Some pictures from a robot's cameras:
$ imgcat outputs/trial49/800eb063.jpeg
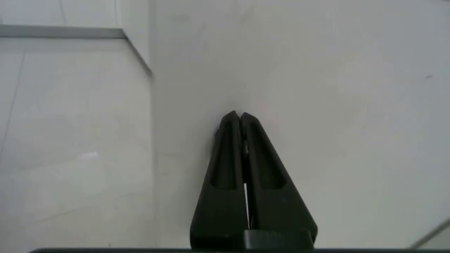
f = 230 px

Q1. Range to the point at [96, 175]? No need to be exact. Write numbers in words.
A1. Eighty centimetres.

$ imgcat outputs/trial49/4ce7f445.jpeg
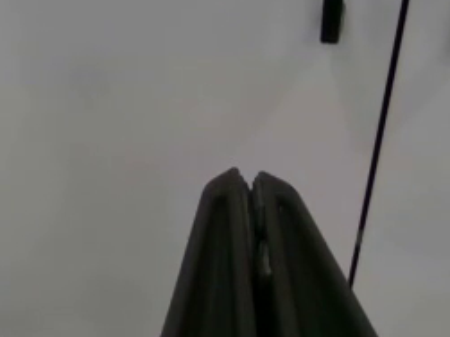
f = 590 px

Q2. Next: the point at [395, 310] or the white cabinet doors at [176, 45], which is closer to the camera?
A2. The white cabinet doors at [176, 45].

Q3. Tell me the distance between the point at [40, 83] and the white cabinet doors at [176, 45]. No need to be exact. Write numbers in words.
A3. Eleven centimetres.

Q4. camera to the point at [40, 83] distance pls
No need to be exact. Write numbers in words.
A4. Forty-two centimetres.

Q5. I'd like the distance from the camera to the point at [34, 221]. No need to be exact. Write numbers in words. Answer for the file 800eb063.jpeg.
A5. Sixty-four centimetres.

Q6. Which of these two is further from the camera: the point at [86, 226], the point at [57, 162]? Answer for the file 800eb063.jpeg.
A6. The point at [57, 162].

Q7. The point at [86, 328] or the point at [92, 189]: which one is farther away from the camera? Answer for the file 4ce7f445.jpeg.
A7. The point at [86, 328].

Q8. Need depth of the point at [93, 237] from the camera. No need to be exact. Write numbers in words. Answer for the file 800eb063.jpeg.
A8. Sixty-six centimetres.

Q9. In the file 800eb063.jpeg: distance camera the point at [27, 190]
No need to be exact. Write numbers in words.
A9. Sixty-nine centimetres.

